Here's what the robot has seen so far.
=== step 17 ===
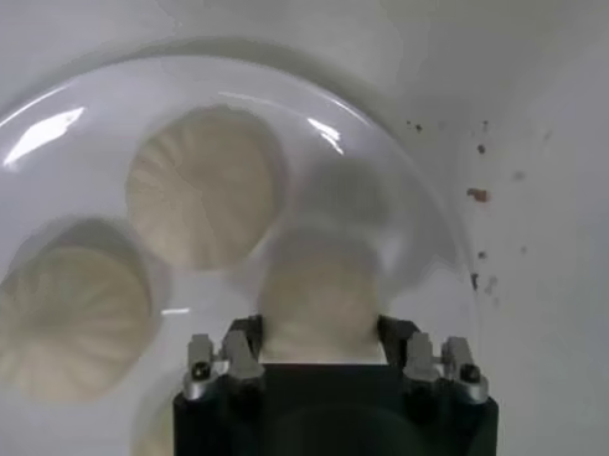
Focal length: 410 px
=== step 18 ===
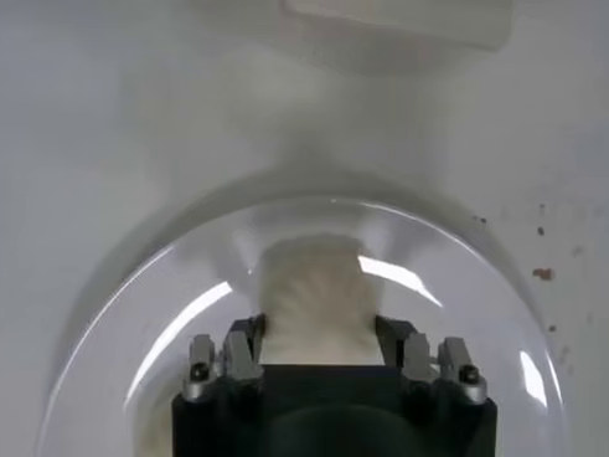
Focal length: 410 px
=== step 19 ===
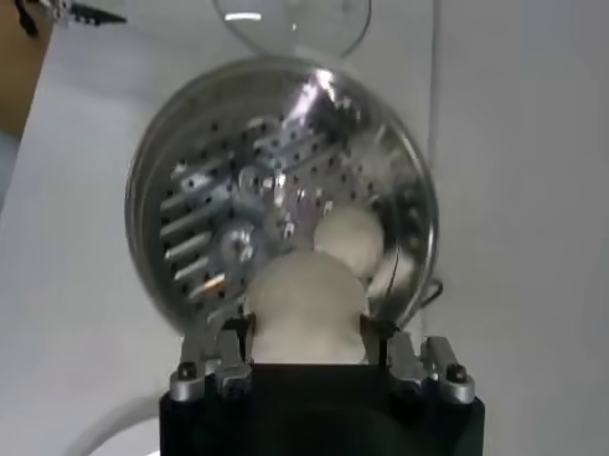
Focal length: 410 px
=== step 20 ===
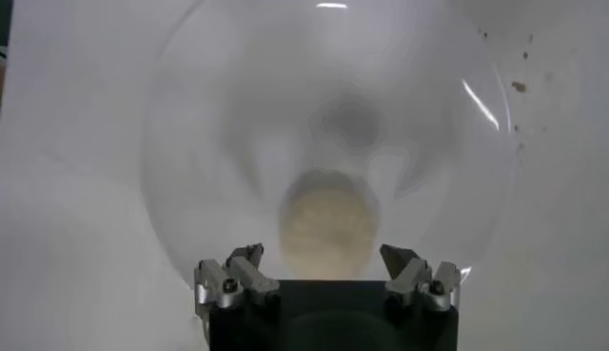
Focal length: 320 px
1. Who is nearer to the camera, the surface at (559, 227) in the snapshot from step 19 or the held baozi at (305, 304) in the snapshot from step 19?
The held baozi at (305, 304) in the snapshot from step 19 is closer.
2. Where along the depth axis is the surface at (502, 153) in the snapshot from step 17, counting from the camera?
I'd estimate 26.4 cm.
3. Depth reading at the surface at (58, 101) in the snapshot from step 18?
24.5 cm.
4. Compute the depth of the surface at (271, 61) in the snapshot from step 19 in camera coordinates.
Around 39.8 cm.
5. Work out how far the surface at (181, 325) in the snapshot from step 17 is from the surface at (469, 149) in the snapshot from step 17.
It's about 20.8 cm.
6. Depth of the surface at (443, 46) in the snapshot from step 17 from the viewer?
Its depth is about 26.0 cm.
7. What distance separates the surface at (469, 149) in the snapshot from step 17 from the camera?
26.2 cm from the camera.
